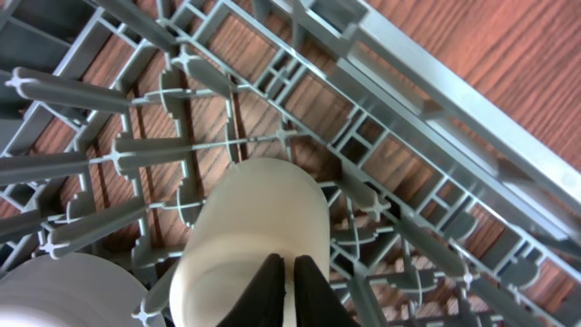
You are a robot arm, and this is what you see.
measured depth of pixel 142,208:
20.6 centimeters
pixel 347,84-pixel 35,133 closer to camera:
Pixel 347,84
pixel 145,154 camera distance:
14.9 centimeters
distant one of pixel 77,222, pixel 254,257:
Pixel 77,222
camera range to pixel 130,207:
19.6 centimeters
